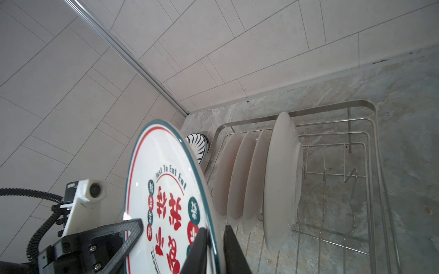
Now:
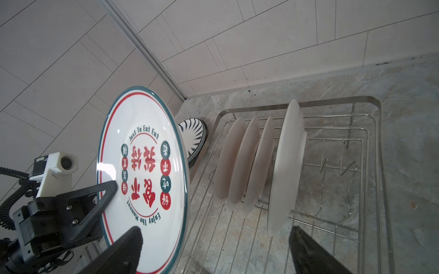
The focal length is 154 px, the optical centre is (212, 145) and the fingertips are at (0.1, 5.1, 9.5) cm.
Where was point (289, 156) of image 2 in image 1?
[281, 171]
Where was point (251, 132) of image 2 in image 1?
[246, 146]
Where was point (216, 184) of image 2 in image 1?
[216, 200]
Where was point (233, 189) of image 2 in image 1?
[233, 205]
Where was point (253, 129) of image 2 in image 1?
[248, 142]
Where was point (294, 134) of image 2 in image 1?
[285, 149]
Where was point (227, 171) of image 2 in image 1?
[224, 188]
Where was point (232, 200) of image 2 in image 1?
[233, 217]
